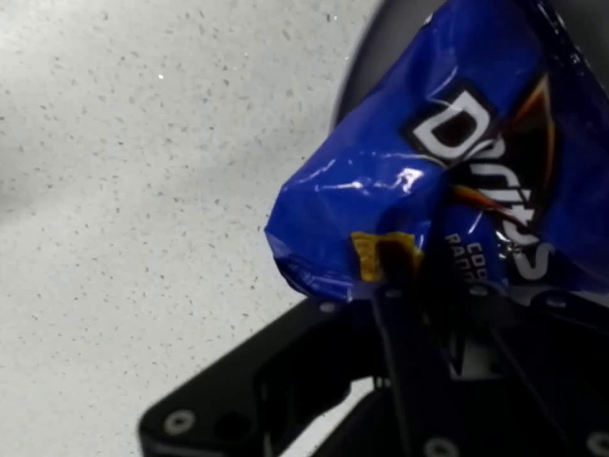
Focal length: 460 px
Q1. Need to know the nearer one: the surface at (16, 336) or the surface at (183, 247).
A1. The surface at (183, 247)

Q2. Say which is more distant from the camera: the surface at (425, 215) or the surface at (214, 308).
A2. The surface at (214, 308)

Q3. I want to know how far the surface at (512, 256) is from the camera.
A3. 13.9 cm

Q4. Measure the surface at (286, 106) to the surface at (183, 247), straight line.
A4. 9.6 cm

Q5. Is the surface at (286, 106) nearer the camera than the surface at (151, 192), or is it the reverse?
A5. The surface at (286, 106)

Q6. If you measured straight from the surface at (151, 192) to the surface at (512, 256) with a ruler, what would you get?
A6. 16.9 cm

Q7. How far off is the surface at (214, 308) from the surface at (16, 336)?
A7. 14.9 cm

